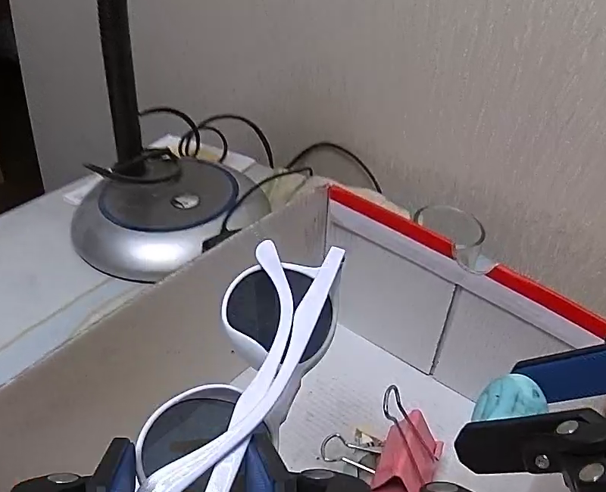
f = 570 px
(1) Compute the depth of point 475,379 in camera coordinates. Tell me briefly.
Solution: Roughly 14.3 inches.
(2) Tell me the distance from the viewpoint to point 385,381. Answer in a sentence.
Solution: It's about 15.1 inches away.
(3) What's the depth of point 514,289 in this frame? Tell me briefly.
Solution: Approximately 12.4 inches.
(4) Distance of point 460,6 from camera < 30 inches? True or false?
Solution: True.
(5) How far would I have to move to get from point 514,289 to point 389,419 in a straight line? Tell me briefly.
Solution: Approximately 4.6 inches.
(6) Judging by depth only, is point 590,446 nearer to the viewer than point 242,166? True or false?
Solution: True.
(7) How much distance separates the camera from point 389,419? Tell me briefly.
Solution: About 14.0 inches from the camera.
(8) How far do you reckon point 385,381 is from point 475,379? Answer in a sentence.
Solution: It comes to 2.5 inches.
